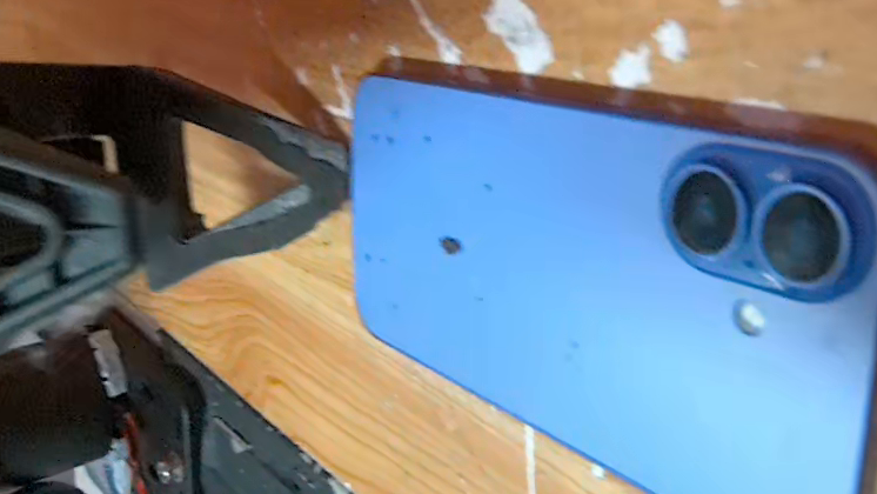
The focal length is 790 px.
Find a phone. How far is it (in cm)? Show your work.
Location: (642, 276)
Edge pixels: (583, 452), (641, 115)
Size in pixels = √((641 − 583)² + (452 − 115)²) = 342 px
Physical size ≈ 7.0 cm
Distance = focal length × physical size / size in pixels = 790 × 7.0 / 342 = 16.2 cm
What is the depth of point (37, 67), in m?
0.21
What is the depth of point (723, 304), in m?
0.14
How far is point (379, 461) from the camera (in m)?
0.25
